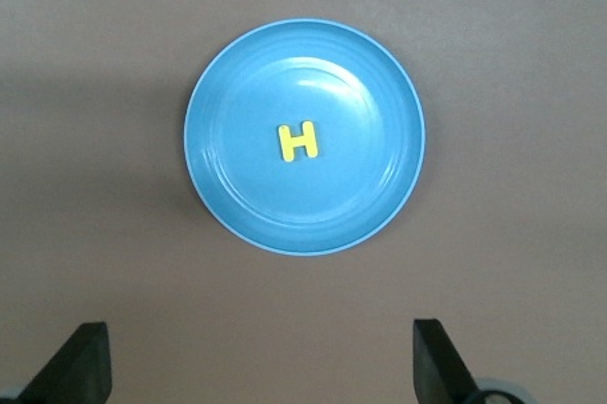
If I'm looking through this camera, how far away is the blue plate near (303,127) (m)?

0.439m

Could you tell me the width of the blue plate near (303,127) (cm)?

19.8cm

